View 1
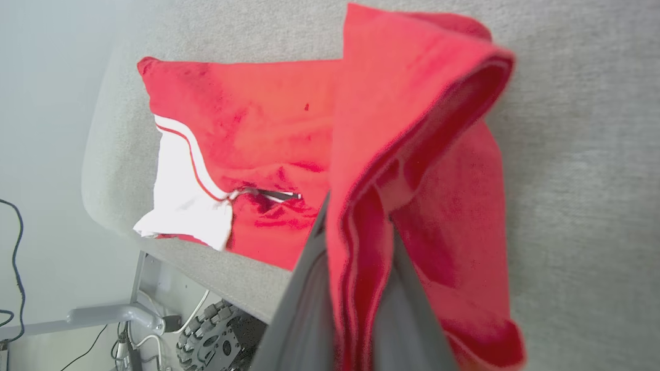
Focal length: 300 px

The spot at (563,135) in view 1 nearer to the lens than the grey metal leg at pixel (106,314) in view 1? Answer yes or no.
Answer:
yes
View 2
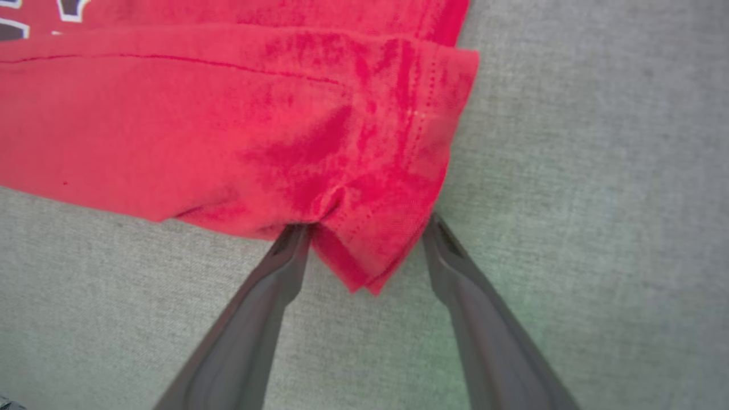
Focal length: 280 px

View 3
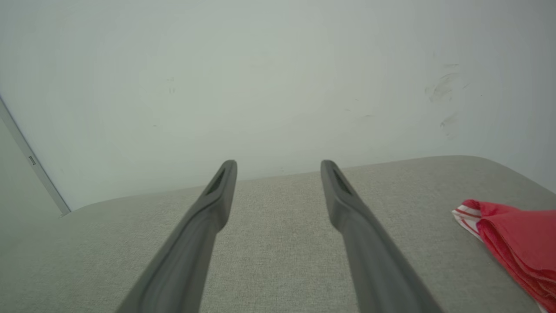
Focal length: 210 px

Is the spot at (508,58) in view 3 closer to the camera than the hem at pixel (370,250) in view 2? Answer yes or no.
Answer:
no
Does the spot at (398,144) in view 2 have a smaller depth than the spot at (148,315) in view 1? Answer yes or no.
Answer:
yes
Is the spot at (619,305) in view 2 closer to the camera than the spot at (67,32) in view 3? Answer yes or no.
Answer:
yes
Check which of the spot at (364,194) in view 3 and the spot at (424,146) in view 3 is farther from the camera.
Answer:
the spot at (424,146) in view 3
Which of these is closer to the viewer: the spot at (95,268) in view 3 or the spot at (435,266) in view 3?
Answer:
the spot at (435,266) in view 3
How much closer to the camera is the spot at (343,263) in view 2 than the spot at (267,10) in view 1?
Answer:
15.5 centimeters
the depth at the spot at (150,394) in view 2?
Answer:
about 12.2 centimeters
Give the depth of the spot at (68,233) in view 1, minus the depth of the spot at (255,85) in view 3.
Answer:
34.9 centimeters
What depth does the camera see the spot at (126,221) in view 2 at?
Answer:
about 11.1 centimeters
